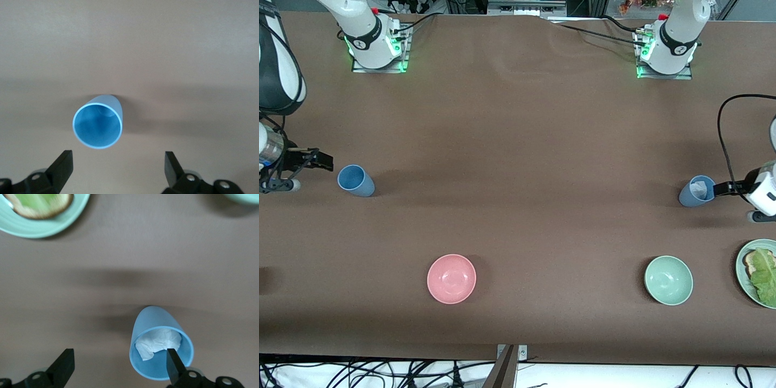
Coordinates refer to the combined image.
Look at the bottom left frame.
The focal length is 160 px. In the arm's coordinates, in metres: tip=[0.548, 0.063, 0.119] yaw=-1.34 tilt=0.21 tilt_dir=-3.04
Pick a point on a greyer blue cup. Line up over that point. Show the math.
Greyer blue cup: at (161, 352)
Going straight down, the gripper lands at: (127, 306)
Gap right in the image: about 0.057 m
Gap up in the image: about -0.055 m
Image right, in the arm's axes = (cos(yaw), sin(yaw)) = (cos(-1.34), sin(-1.34)) = (0.229, -0.973)
Image up, in the arm's axes = (-sin(yaw), cos(yaw)) = (0.973, 0.229)
Move = gap right * image right + gap up * image up = 0.057 * (0.229, -0.973) + (-0.055) * (0.973, 0.229) = (-0.040, -0.068) m
Goal = tip + move = (0.548, 0.063) + (-0.040, -0.068) = (0.508, -0.005) m
Length of the move = sqrt((-0.040)^2 + (-0.068)^2) = 0.079 m
Lined up before the move (within 0.02 m)? 0.079 >= 0.02, so no
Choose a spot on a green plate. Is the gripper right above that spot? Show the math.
Green plate: at (49, 227)
Going straight down, the gripper lands at: (127, 306)
Gap right in the image: about -0.116 m
Gap up in the image: about 0.134 m
Image right, in the arm's axes = (cos(yaw), sin(yaw)) = (cos(-1.34), sin(-1.34)) = (0.229, -0.973)
Image up, in the arm's axes = (-sin(yaw), cos(yaw)) = (0.973, 0.229)
Move = gap right * image right + gap up * image up = -0.116 * (0.229, -0.973) + 0.134 * (0.973, 0.229) = (0.104, 0.144) m
Goal = tip + move = (0.548, 0.063) + (0.104, 0.144) = (0.652, 0.207) m
Length of the move = sqrt(0.104^2 + 0.144^2) = 0.178 m
Lined up (within 0.02 m)? 0.178 >= 0.02, so no
